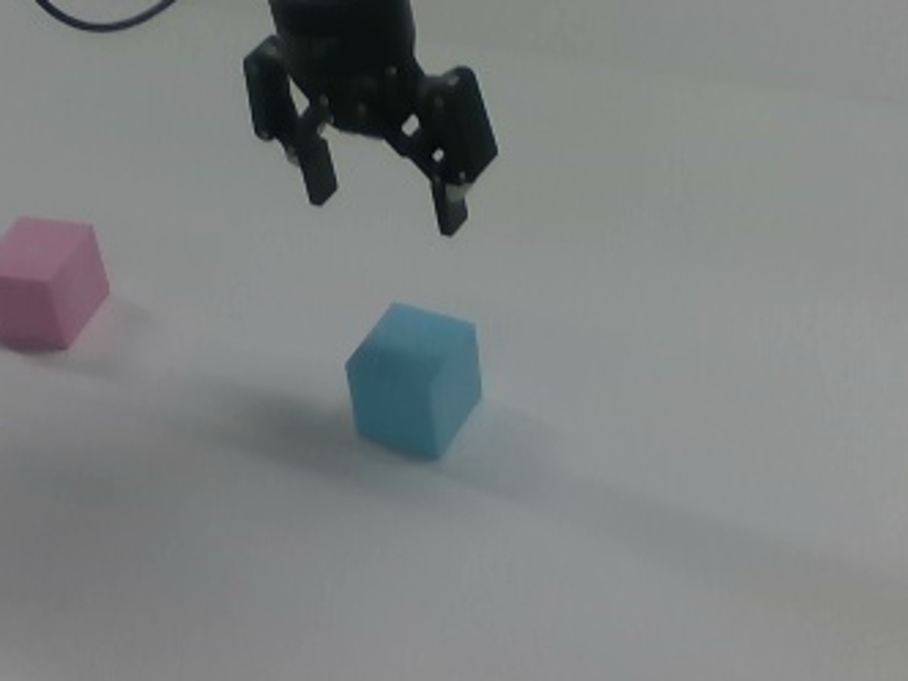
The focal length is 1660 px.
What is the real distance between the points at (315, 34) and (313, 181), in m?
0.139
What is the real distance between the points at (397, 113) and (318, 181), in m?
0.100
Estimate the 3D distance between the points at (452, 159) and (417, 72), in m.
0.051
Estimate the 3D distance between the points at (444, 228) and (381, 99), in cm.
8.6
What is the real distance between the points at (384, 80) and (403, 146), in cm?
3.9
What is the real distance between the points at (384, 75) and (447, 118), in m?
0.042
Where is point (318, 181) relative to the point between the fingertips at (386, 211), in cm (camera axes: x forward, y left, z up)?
1.2, 4.0, 1.7
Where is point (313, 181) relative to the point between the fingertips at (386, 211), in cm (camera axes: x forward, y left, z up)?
0.7, 4.3, 1.7
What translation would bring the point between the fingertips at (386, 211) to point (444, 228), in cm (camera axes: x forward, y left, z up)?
-3.6, -3.2, -0.7
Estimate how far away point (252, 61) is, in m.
0.940
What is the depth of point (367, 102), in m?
0.900
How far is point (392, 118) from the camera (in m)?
0.904
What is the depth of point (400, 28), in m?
0.879
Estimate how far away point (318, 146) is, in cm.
97.5
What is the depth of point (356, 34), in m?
0.863
